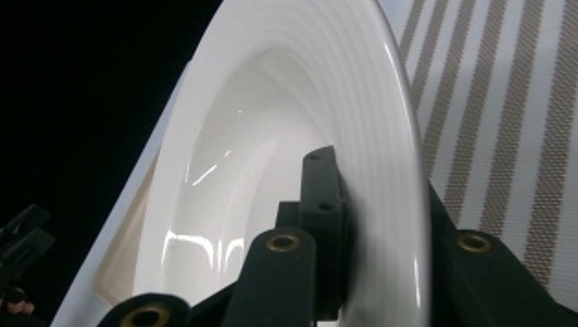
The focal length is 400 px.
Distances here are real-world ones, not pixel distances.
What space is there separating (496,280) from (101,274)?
1.808 feet

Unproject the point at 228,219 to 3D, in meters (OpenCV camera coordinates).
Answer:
(-0.031, 0.030, 0.214)

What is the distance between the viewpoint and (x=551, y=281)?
0.493 feet

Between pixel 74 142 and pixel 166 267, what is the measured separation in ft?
3.655

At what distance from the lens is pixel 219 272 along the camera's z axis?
0.709 ft

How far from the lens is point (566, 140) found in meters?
0.171

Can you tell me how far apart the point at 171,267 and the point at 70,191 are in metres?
1.111

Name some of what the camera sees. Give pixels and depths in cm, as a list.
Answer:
- plate (239, 155): 20.6 cm

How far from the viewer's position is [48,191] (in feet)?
3.792

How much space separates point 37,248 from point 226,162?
32.9cm

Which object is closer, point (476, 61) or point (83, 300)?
point (476, 61)

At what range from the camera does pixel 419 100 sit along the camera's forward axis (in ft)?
0.829

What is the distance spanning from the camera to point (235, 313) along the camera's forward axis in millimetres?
56

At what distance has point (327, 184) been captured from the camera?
0.282ft

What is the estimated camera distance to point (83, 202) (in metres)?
1.205

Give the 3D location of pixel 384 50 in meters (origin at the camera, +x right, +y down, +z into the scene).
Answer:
(0.019, -0.022, 0.077)

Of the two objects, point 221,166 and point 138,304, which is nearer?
point 138,304

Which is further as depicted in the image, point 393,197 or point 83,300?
point 83,300
